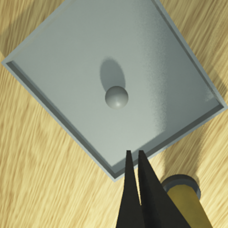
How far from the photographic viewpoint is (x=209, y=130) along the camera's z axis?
410 millimetres

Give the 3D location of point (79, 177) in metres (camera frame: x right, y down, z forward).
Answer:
(-0.077, 0.142, 0.457)

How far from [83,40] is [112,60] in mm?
61

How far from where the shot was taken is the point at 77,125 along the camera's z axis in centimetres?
41.2

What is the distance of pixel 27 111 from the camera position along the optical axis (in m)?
0.41

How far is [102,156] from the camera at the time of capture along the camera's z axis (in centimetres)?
43.4

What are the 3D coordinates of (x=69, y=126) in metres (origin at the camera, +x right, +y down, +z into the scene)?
(-0.088, 0.024, 0.410)

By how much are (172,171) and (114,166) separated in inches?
4.99

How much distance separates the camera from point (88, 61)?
1.215 feet

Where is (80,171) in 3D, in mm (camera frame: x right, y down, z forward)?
(-75, 127, 452)

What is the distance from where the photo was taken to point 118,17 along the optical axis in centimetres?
34.4

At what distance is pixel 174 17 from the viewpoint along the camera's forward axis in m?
0.34

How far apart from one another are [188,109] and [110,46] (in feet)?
0.63

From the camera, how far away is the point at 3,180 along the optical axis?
465mm

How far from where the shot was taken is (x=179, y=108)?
1.293 feet
